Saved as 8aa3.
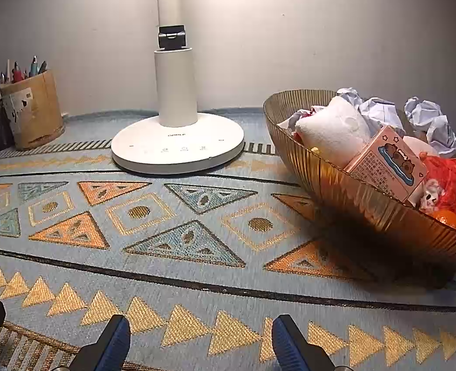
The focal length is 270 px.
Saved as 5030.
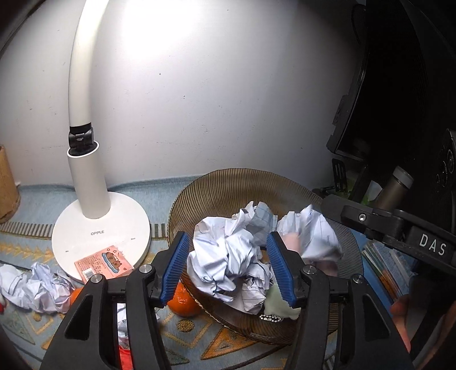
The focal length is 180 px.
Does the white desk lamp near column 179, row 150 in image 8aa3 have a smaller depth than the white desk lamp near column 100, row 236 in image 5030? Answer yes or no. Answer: no
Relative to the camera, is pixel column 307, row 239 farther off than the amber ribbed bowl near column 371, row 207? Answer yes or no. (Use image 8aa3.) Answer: yes
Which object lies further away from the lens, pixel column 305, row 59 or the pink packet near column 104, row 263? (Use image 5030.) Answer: pixel column 305, row 59
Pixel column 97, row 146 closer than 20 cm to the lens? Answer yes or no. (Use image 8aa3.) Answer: no
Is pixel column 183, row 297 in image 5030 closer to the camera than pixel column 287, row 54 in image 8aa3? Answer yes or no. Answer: yes
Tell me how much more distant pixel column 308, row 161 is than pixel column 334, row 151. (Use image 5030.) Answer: 14.9 cm
